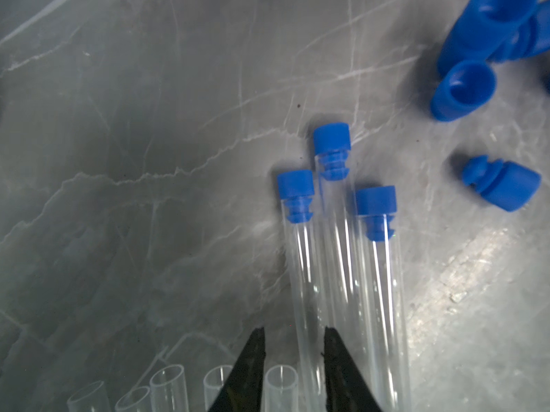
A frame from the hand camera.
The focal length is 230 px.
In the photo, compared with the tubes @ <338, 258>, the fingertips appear lower.
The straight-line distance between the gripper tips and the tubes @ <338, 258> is 0.035 m.
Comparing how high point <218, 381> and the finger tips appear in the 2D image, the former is lower.
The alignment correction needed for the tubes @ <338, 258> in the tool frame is 0.017 m right and 0.021 m up.
